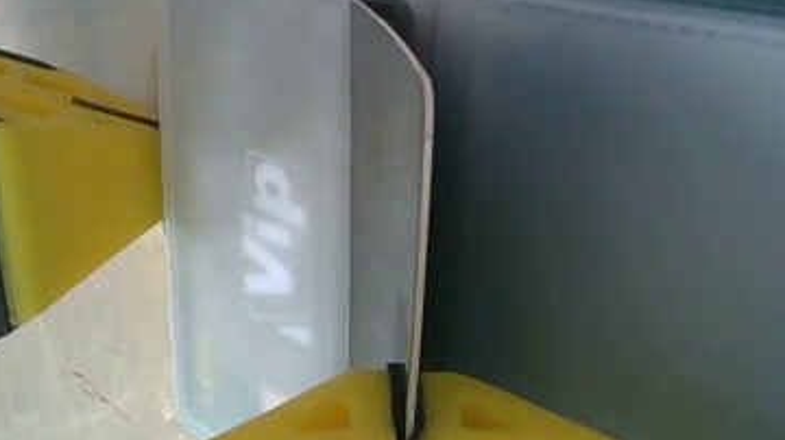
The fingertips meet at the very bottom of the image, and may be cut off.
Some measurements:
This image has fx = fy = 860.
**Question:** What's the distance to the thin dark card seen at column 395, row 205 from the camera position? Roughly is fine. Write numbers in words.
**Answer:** Eleven centimetres.

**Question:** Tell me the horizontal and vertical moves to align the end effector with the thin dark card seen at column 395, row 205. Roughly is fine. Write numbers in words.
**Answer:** Zero centimetres left; one centimetre up.

